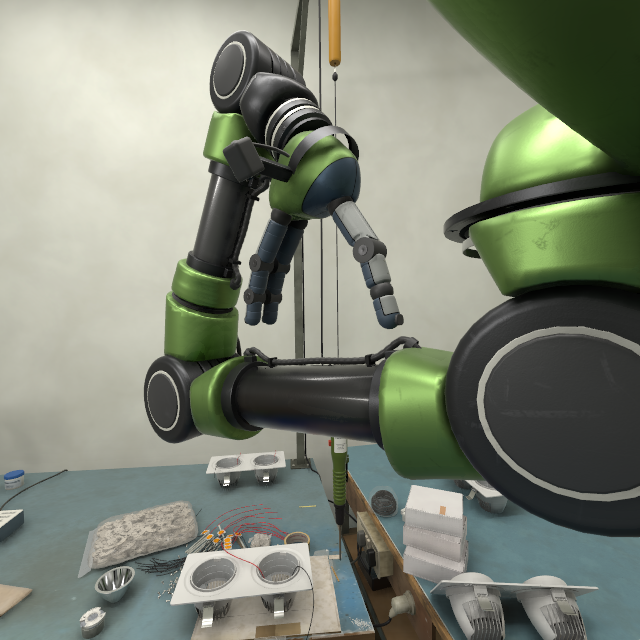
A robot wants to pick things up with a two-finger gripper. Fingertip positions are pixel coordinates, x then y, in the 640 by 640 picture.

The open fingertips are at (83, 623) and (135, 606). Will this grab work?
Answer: No

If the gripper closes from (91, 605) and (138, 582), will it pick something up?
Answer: Yes

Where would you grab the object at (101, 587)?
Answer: [[90, 602], [139, 583]]

